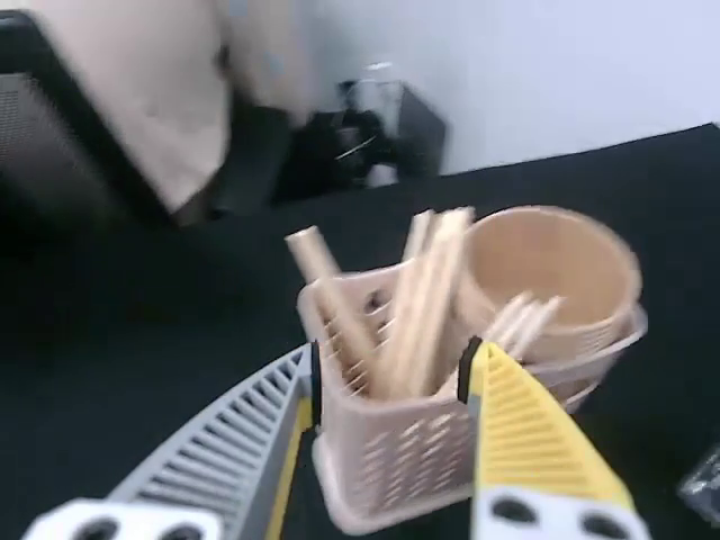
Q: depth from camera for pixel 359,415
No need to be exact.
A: ~21 centimetres.
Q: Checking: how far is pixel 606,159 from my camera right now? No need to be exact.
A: ~54 centimetres.
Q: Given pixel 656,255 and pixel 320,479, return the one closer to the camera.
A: Pixel 320,479.
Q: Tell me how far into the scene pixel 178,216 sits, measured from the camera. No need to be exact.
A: ~52 centimetres.
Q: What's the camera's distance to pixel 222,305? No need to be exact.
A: ~42 centimetres.
